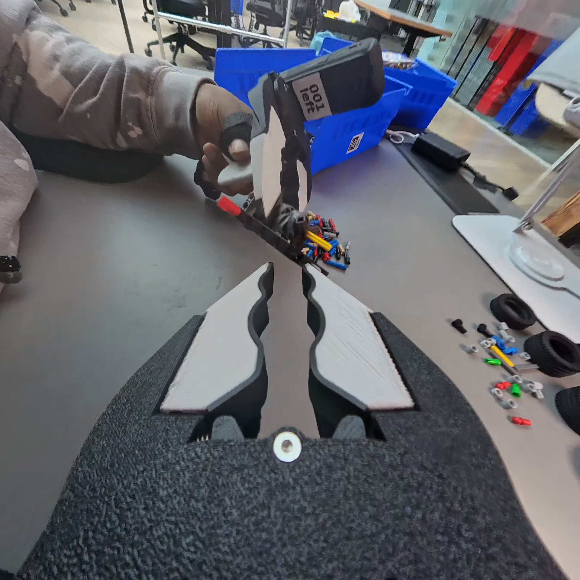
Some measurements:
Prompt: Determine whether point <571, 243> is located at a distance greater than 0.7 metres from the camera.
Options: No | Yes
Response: Yes

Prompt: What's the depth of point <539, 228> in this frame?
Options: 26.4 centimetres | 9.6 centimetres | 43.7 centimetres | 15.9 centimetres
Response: 43.7 centimetres

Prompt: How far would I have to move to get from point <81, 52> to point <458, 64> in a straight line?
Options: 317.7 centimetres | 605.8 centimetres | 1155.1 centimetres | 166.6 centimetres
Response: 605.8 centimetres

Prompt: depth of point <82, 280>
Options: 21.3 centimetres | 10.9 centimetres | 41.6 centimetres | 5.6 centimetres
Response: 21.3 centimetres

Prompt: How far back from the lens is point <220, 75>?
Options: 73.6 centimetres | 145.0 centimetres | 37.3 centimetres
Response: 37.3 centimetres

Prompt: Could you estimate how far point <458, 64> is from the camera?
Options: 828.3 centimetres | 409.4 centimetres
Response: 409.4 centimetres

